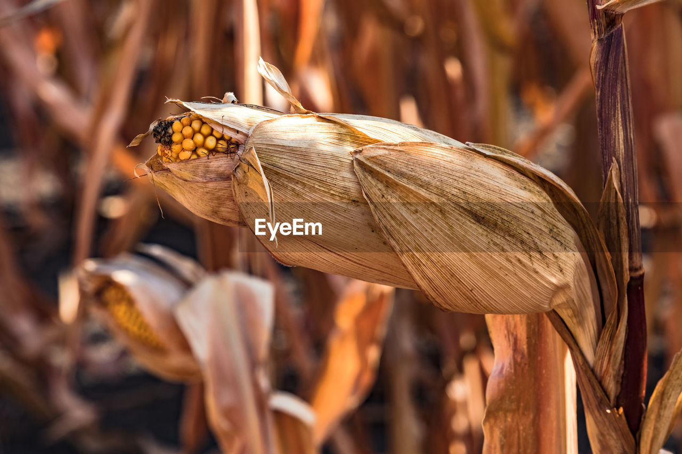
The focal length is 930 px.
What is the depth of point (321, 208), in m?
0.413
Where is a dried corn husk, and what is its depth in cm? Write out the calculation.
Pixel: (402, 237)
Endpoints: (180, 104), (614, 281)
Span in pixels = √((614 - 180)² + (281 - 104)²) = 469 px
Physical span ≈ 21.0 cm
Distance from the camera = focal length · physical span / span in pixels = 930 · 21.0 / 469 = 41.6 cm
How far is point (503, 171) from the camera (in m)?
0.425
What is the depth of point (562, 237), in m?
0.431
